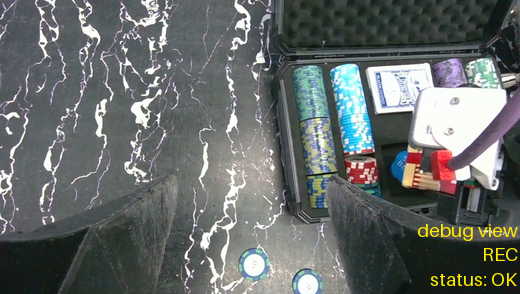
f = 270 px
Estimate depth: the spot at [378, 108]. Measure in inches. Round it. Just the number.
13
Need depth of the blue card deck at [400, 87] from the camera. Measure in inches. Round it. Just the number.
14
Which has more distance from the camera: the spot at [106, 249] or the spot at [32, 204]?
spot at [32, 204]
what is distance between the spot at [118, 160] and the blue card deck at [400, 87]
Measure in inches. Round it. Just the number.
15
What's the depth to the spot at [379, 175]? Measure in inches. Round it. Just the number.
13
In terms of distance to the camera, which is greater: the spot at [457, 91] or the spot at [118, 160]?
spot at [118, 160]
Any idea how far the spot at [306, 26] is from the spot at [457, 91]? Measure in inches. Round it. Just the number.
9
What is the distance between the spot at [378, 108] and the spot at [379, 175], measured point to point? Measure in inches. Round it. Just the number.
3
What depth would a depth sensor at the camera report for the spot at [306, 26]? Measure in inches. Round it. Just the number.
14
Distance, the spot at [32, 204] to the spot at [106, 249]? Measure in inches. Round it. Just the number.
13
